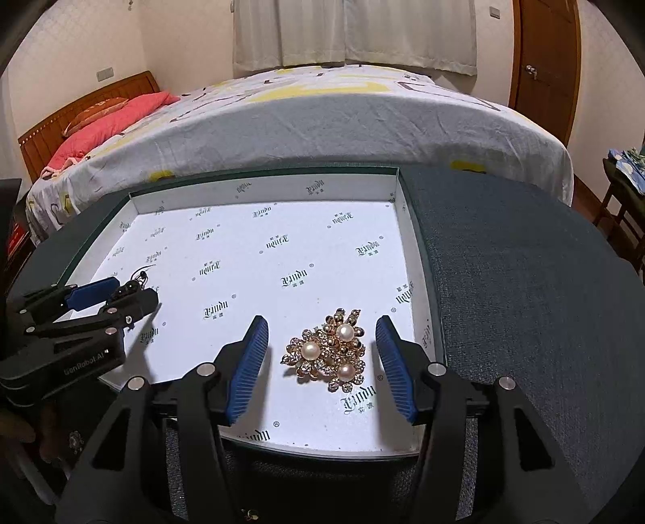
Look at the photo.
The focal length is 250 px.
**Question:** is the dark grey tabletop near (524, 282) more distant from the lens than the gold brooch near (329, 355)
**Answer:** Yes

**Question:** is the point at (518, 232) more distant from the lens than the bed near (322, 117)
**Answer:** No

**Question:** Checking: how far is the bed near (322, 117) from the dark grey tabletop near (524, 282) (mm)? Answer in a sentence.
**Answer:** Measured in 3D, the distance from the bed near (322, 117) to the dark grey tabletop near (524, 282) is 340 millimetres.

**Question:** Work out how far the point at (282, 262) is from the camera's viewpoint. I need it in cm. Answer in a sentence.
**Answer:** Along the camera's viewing axis, the point at (282, 262) is 18.3 centimetres out.

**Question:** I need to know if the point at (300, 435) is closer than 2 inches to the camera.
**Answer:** No

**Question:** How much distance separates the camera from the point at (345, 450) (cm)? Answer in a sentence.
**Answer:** The camera sees the point at (345, 450) at a depth of 9.4 centimetres.

